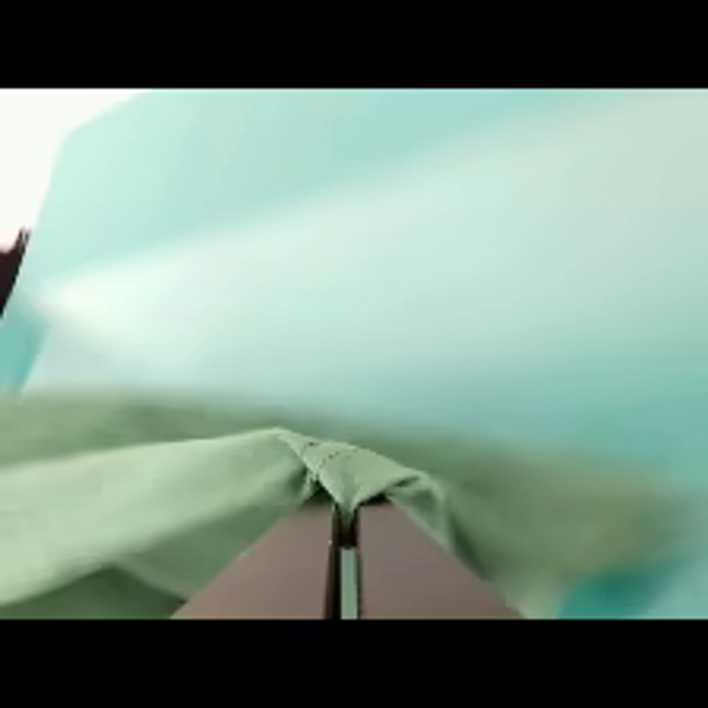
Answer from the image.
Looking through the camera, point <289, 557> is about 0.124 meters away.
Looking through the camera, point <453, 589> is about 0.114 meters away.
The estimated distance from point <453, 589> to point <279, 548> is 0.032 meters.
Point <279, 548> appears at a camera distance of 0.129 meters.
